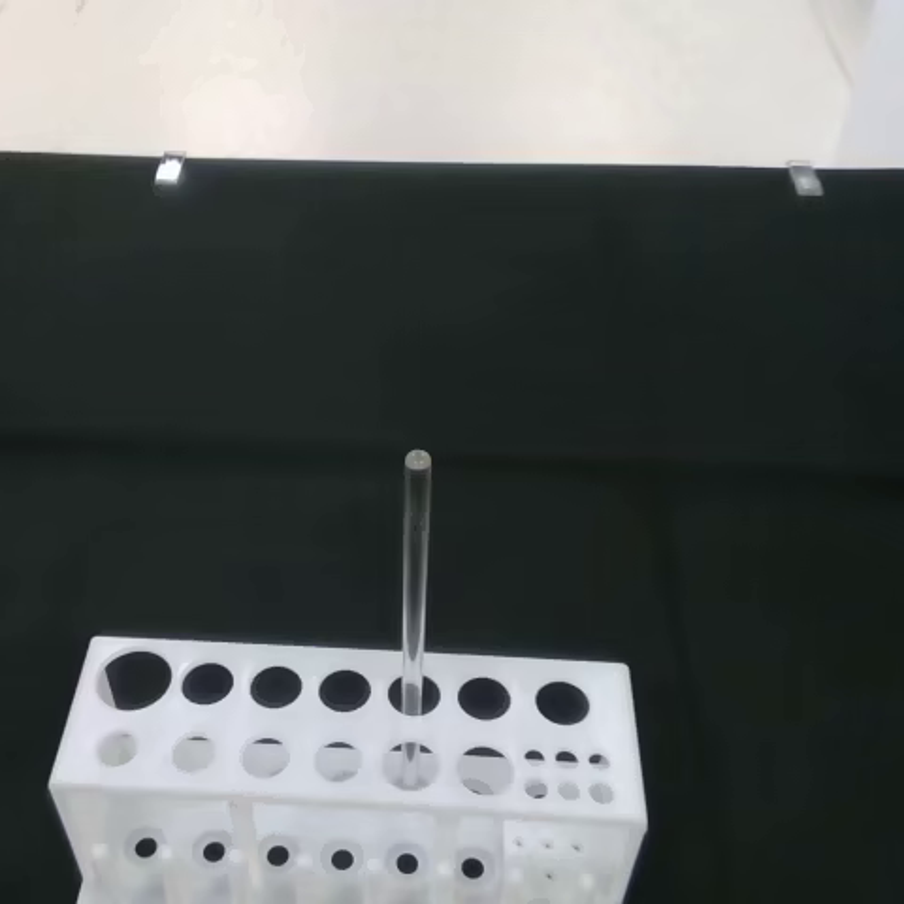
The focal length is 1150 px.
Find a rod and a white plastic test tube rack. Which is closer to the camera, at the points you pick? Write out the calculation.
Rod: at (415, 509), depth ~ 35.3 cm
White plastic test tube rack: at (232, 773), depth ~ 44.5 cm
Depths: 35.3 < 44.5
Closer to the camera: rod
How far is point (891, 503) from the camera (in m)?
0.66
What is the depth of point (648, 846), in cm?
51.5
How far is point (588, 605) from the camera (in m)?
0.61
